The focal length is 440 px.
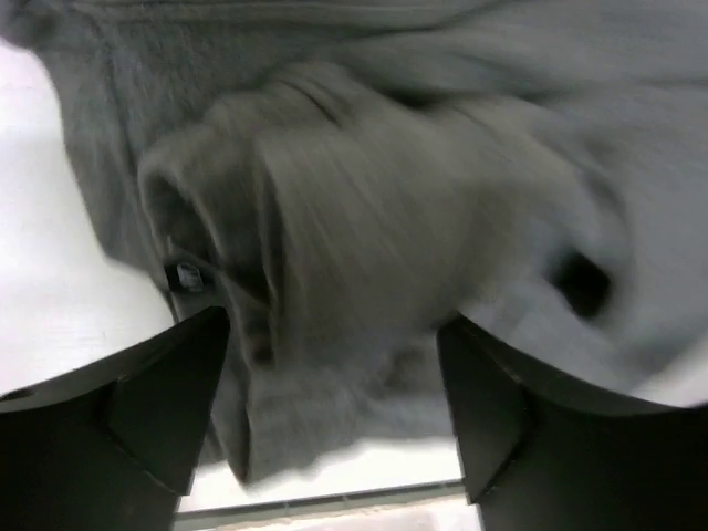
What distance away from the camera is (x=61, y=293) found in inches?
7.19

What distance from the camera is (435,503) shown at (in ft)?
1.313

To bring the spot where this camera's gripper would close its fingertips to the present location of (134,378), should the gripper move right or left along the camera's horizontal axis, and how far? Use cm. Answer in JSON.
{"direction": "left", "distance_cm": 3.7}

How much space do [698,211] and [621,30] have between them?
0.107m

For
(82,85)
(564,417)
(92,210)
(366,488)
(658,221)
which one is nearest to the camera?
(564,417)

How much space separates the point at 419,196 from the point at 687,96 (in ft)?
0.375

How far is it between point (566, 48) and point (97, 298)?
0.205 metres

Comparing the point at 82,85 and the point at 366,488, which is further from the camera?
the point at 366,488

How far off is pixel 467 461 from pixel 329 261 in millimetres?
71

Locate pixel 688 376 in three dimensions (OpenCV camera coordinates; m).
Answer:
(0.246, 0.077, 0.307)

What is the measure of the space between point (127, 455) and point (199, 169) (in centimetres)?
8.2

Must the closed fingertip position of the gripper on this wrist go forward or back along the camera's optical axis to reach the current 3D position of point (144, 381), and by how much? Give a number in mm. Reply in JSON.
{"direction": "back", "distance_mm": 58}

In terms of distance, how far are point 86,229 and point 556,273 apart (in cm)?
19.9

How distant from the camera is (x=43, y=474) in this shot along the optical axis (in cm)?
6.2

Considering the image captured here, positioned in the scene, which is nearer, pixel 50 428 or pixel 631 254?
pixel 50 428

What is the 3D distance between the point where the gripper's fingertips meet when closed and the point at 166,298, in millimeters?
76

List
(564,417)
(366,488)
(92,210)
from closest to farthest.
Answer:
(564,417) → (92,210) → (366,488)

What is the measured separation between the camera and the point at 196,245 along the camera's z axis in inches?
5.89

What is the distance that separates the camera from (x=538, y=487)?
71 millimetres

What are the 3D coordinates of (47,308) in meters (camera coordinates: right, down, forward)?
(-0.130, 0.017, 0.186)

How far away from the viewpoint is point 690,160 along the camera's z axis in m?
0.182

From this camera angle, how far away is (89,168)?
0.479ft

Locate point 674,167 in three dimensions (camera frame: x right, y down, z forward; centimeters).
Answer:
(14.0, -4.3, 18.2)

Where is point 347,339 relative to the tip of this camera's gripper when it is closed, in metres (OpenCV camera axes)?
(0.006, 0.009, 0.014)

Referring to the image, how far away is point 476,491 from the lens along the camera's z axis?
4.09 inches

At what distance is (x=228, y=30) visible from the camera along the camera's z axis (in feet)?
0.413

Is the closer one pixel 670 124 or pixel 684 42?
pixel 684 42
